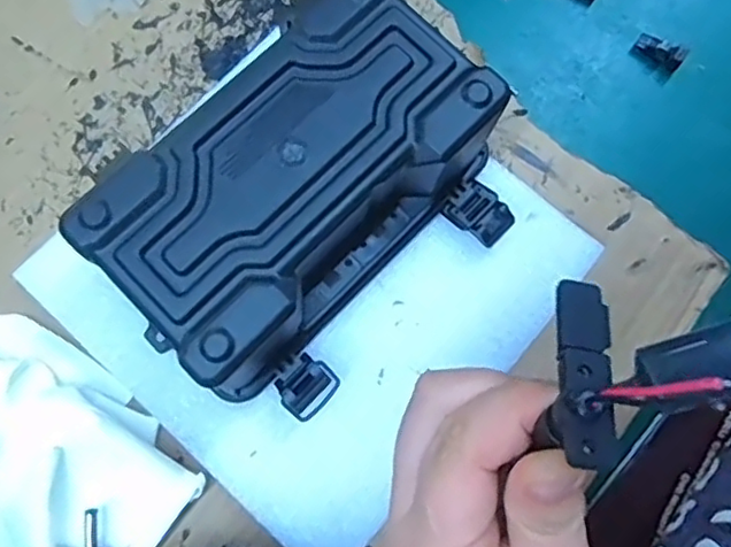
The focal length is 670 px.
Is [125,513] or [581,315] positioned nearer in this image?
[581,315]

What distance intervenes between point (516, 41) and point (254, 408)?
0.236 m

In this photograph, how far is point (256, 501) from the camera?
306 mm

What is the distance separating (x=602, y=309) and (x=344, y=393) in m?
0.150

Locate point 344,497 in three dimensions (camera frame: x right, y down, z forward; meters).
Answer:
(-0.009, 0.096, 0.309)

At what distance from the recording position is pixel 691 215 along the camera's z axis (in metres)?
0.348

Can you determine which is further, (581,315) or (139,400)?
(139,400)

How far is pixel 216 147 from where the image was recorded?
0.248 metres

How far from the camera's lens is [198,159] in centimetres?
24.7

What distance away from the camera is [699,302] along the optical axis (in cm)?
33.8

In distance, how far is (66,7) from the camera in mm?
350

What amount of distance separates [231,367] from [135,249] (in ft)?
0.178

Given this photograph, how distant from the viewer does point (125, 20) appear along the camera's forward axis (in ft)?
1.149

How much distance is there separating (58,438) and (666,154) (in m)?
0.320

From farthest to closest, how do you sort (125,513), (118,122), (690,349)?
1. (118,122)
2. (125,513)
3. (690,349)

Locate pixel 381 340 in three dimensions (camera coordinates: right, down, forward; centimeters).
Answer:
(0.7, 3.0, 32.0)

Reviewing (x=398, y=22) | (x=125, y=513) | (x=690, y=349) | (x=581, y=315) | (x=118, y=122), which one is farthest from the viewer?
(x=118, y=122)

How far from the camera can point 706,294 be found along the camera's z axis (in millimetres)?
339

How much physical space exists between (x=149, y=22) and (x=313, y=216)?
0.181 meters

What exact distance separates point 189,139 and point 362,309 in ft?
0.390

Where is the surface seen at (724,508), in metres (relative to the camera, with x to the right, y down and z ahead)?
(0.116, 0.075, 0.229)

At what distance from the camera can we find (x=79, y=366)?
0.315m

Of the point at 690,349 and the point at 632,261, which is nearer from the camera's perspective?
the point at 690,349
